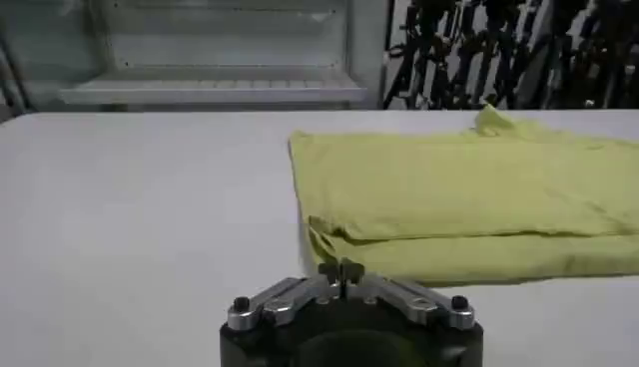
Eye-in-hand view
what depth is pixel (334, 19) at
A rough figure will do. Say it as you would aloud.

One hundred twenty-seven centimetres

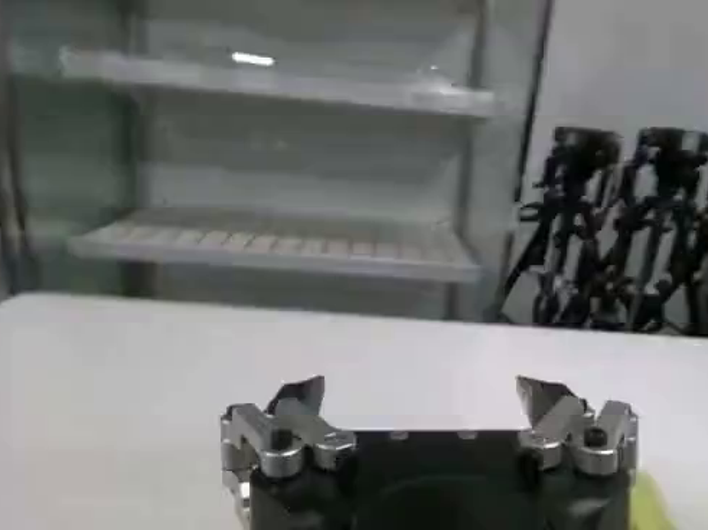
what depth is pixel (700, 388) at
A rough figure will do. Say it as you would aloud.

Forty-nine centimetres

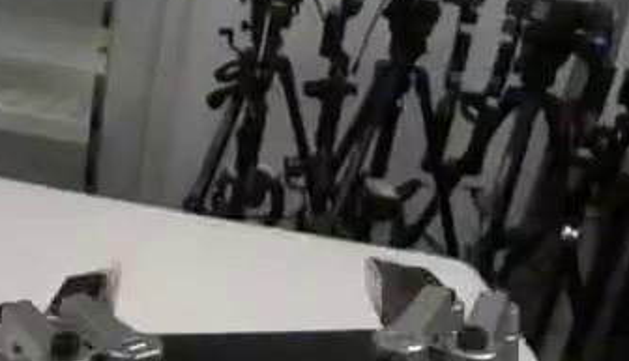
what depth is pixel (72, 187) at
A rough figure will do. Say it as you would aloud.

One hundred forty centimetres

